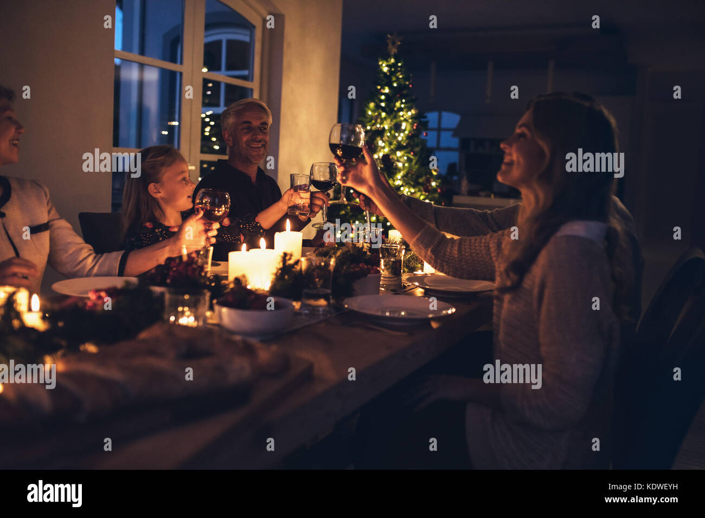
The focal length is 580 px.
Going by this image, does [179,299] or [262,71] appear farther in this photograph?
[262,71]

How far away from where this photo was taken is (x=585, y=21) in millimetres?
6691

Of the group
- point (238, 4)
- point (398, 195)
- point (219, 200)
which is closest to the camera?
point (219, 200)

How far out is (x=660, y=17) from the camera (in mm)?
6406

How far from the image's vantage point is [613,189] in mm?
1296

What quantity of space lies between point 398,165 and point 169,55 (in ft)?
8.71

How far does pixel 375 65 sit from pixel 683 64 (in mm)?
4898

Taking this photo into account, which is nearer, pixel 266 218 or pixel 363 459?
pixel 363 459

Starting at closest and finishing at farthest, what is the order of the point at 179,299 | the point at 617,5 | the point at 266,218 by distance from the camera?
the point at 179,299
the point at 266,218
the point at 617,5

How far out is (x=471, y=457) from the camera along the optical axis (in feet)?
4.18

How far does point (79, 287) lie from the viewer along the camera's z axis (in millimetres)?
1451

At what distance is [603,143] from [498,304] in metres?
0.43

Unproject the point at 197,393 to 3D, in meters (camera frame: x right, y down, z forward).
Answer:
(-0.21, 0.19, 0.80)

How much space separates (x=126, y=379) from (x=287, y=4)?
14.9 feet

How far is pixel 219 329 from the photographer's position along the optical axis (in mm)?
1186

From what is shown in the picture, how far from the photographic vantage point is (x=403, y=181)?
240 inches

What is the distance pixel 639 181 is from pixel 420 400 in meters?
8.22

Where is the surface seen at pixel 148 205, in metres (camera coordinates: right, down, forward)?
(-0.78, -0.21, 2.21)

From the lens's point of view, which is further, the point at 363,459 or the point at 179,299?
the point at 363,459

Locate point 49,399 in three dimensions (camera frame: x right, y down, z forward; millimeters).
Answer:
(-375, 173, 715)

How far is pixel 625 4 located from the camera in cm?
598

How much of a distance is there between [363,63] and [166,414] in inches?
393

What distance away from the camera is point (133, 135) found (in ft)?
13.0
